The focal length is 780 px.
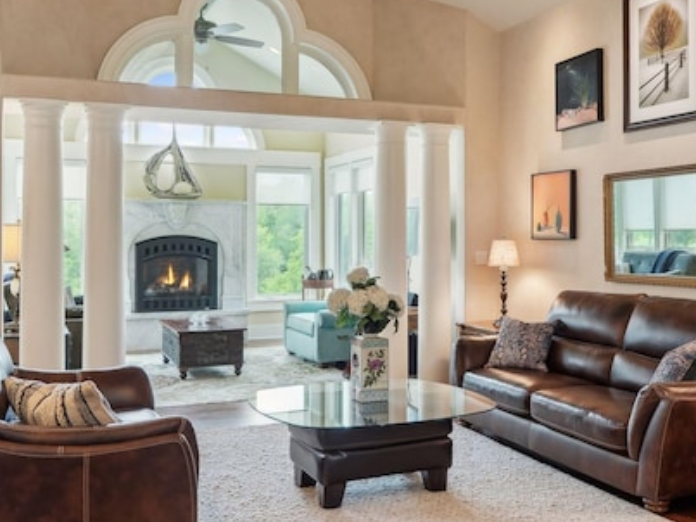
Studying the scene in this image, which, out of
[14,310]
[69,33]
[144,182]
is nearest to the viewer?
[69,33]

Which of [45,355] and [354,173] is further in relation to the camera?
[354,173]

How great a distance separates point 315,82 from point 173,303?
4052 mm

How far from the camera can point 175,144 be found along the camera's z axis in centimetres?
975

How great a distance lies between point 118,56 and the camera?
6541 mm

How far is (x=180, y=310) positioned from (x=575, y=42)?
21.6 ft

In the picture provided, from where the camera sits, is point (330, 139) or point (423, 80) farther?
point (330, 139)

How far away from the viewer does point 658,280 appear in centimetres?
544

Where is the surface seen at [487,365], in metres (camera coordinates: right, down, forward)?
(1.06, 0.79, 5.86)

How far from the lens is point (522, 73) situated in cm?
714

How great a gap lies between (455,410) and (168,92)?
12.5ft

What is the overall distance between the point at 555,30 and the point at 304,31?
2236 millimetres

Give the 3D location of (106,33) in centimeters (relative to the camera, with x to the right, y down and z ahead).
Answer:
(-196, -186, 652)

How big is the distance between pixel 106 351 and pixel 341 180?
527 centimetres

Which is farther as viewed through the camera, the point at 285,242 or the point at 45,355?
the point at 285,242

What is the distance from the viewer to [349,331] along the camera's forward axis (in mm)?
8806

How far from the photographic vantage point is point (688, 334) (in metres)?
4.75

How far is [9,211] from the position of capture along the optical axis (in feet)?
32.8

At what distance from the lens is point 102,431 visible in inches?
131

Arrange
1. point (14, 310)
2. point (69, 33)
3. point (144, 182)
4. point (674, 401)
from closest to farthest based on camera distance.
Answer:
1. point (674, 401)
2. point (69, 33)
3. point (14, 310)
4. point (144, 182)

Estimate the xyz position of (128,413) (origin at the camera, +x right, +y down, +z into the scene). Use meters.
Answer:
(-1.23, 0.86, 4.58)

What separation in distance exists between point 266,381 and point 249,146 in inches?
166

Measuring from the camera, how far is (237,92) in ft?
22.5
